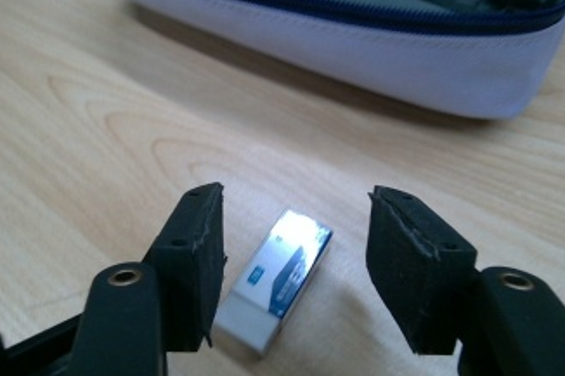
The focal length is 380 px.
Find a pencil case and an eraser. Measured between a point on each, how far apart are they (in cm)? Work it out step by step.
Pencil case: pixel (451, 52), depth: about 12.2 cm
Eraser: pixel (257, 305), depth: about 10.6 cm
Gap in the image plane: about 10.0 cm
Depth gap = 12.2 - 10.6 = 1.6 cm
Straight-line distance = sqrt(gap in the image plane^2 + depth gap^2) = sqrt(10.0^2 + 1.6^2) = 10.1 cm
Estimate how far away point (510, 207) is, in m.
0.13
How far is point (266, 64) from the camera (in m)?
0.18
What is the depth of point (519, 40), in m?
0.12
